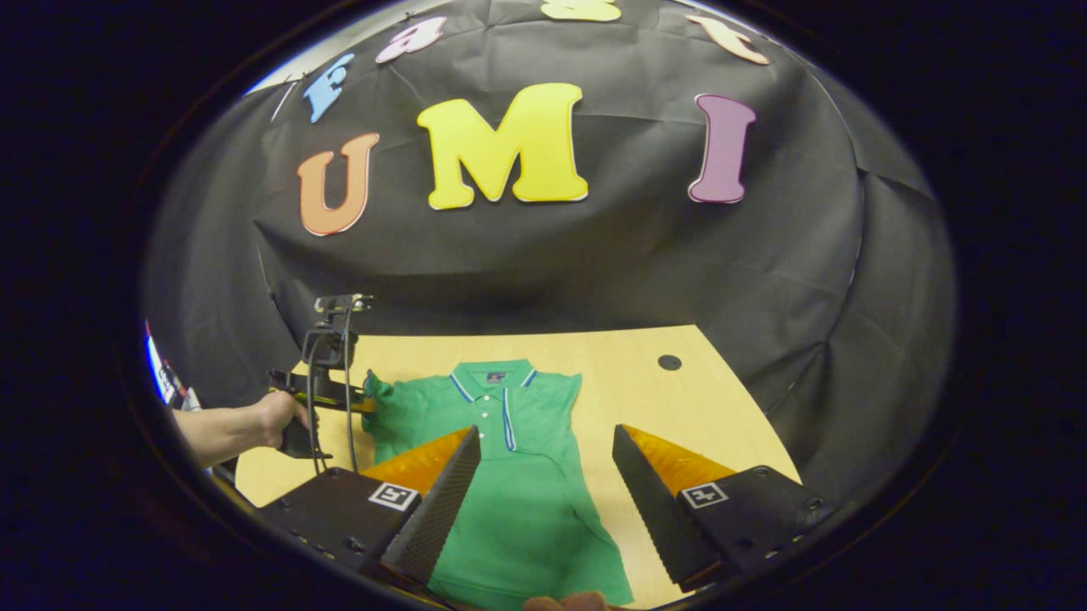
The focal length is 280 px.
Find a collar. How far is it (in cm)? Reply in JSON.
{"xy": [519, 370], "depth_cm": 52.7}
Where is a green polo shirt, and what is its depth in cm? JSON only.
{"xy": [522, 531], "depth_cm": 25.4}
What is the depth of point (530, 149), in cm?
44.6
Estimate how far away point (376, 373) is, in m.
0.54
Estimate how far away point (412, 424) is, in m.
0.41
